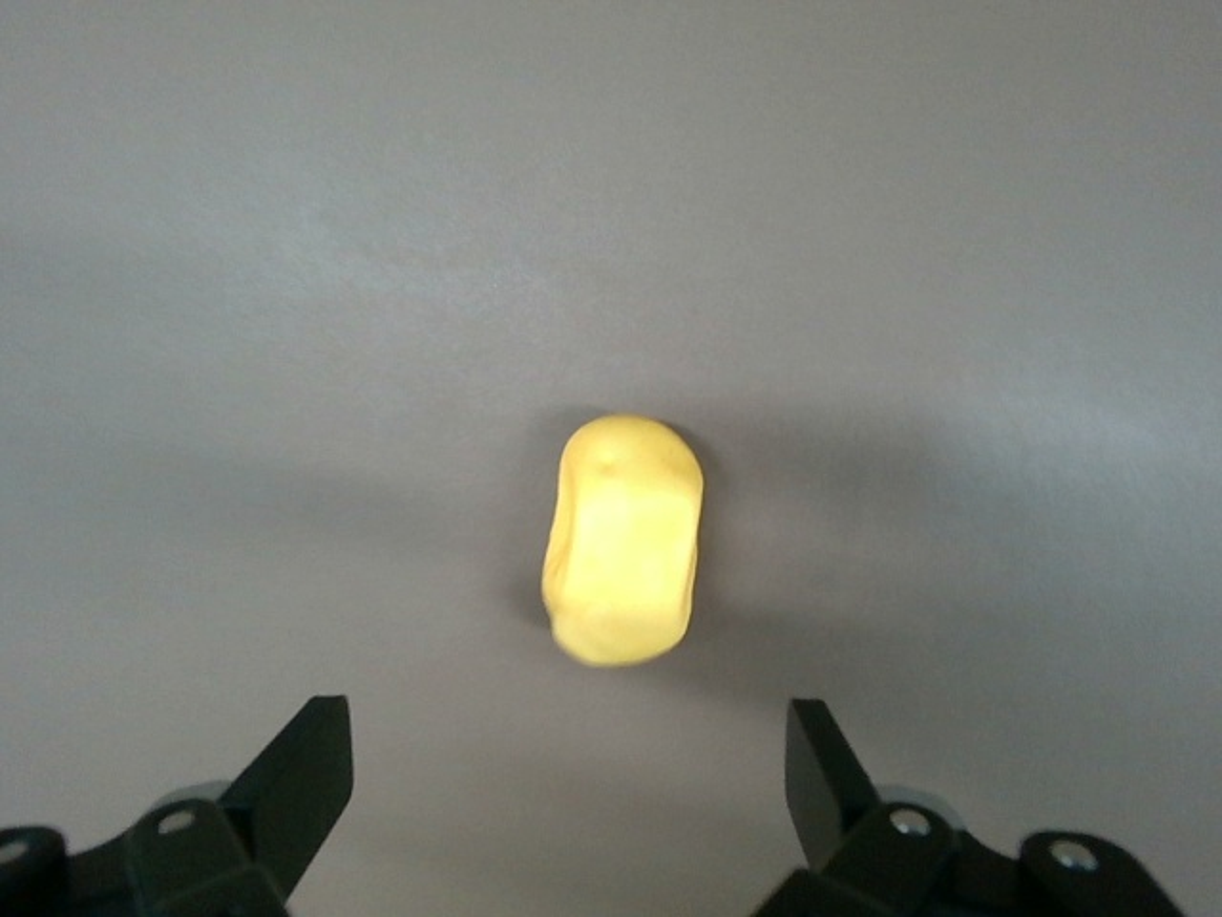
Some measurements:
Can I get the width of the yellow potato at x=621, y=545?
(a) 4.5 centimeters
(b) 6.6 centimeters
Answer: (a) 4.5 centimeters
Estimate the actual length of the yellow potato at x=621, y=545.
(a) 1.8 centimeters
(b) 3.7 centimeters
(c) 7.8 centimeters
Answer: (c) 7.8 centimeters
